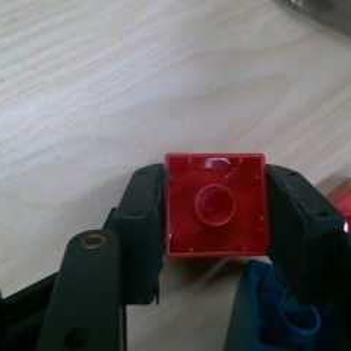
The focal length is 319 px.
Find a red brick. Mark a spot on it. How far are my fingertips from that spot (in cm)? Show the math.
Where the fingertips would meet: at (214, 197), depth ≈ 11.4 cm
Red brick: at (214, 215), depth ≈ 9.2 cm
Ahead = object depth - fingertip depth = 9.2 - 11.4 = -2.2 cm
Right of the fingertips ≈ -0.2 cm
Down from the fingertips ≈ 0.4 cm
Distance = √(ahead² + right² + down²) = √((-2.2)² + (-0.2)² + 0.4²) = 2.2 cm
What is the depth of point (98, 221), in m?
0.12
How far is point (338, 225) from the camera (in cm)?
7.2
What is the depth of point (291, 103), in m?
0.13
